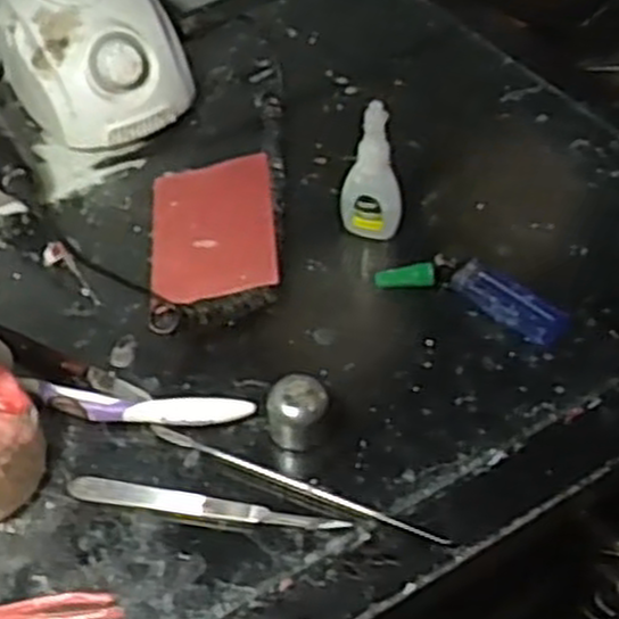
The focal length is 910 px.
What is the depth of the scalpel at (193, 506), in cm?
45.1
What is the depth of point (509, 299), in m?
0.505
